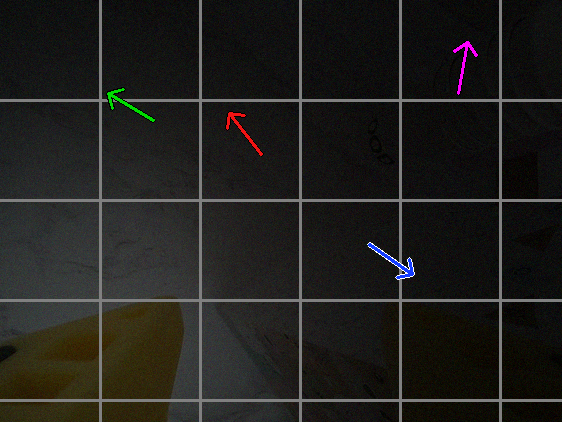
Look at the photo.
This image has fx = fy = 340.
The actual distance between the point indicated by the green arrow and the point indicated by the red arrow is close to 4 inches.
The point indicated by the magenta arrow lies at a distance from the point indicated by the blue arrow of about 20 inches.
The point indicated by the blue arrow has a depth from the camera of 6 inches.
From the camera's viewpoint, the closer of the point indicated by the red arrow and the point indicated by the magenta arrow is the point indicated by the red arrow.
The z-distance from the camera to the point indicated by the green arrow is 11 inches.
